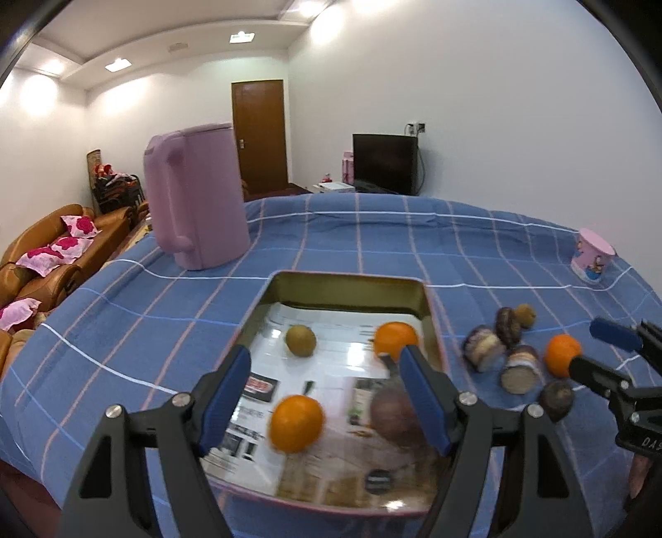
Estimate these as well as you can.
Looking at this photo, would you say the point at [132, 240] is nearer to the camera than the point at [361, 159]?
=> yes
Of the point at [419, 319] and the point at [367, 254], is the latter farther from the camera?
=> yes
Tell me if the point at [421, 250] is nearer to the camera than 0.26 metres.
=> no
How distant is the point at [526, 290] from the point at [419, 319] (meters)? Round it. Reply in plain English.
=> ~0.21 metres
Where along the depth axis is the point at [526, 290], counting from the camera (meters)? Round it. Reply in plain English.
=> 0.29 metres, roughly.
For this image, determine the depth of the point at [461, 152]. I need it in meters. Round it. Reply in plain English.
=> Around 1.21 metres.
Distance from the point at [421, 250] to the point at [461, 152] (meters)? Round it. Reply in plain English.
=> Estimated: 1.29 metres.
